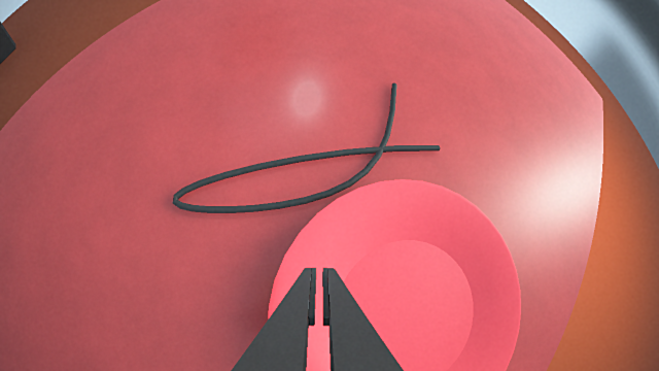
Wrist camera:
- farther from camera: the plate seen at (x=413, y=276) than the surface at (x=499, y=156)?
- No
- farther from camera: the surface at (x=426, y=141) than the surface at (x=479, y=82)?
- No
- farther from camera: the surface at (x=413, y=290) than the surface at (x=418, y=28)?
- No
